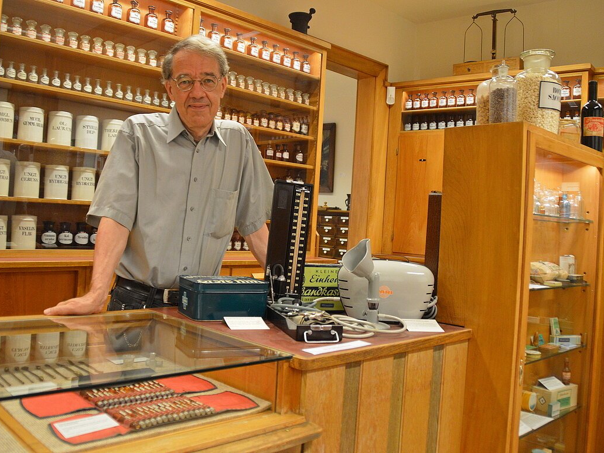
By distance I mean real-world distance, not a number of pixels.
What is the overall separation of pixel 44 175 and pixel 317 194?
7.70 feet

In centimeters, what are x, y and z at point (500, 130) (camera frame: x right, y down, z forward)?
(62, -30, 177)

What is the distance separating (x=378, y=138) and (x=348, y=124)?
221 centimetres

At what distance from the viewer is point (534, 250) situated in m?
1.91

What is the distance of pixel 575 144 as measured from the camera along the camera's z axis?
2103 mm

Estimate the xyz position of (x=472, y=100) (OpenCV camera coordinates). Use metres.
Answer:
(1.66, -1.22, 5.50)

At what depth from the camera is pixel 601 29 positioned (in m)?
5.21

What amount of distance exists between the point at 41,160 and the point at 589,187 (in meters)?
2.86

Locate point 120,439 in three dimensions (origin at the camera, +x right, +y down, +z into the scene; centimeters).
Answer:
(-29, 34, 92)

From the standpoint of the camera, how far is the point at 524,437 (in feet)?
6.35

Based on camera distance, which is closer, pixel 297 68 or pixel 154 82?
pixel 154 82

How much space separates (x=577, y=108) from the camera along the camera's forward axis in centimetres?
494

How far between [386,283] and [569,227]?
105 centimetres

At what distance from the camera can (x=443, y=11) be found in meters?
6.01

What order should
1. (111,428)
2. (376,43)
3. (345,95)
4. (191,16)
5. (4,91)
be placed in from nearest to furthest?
1. (111,428)
2. (4,91)
3. (191,16)
4. (376,43)
5. (345,95)

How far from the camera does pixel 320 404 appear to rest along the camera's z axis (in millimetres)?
1214

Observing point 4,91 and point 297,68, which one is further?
point 297,68

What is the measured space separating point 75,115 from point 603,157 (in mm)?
2864

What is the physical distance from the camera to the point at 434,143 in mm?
5693

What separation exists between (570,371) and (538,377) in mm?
387

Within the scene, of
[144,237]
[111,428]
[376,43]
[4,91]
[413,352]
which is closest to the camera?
[111,428]

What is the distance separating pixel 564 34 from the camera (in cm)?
543

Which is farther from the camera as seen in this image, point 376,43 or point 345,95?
point 345,95
